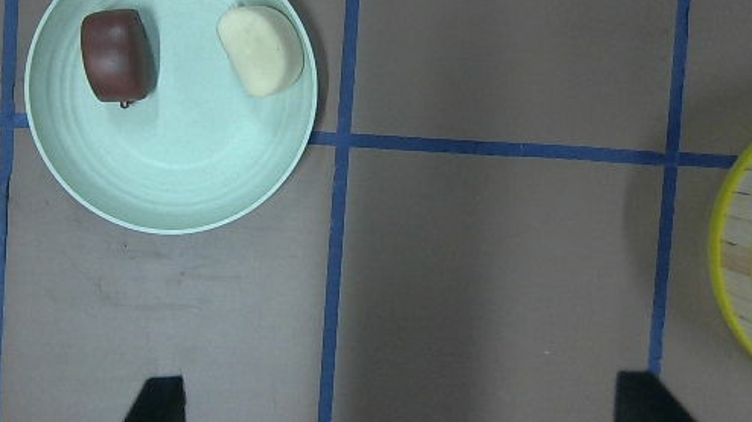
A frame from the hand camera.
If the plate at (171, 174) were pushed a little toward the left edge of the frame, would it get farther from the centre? Yes
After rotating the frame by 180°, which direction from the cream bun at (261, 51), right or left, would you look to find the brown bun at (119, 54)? Right
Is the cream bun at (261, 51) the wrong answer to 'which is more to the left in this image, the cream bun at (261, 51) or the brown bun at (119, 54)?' Yes
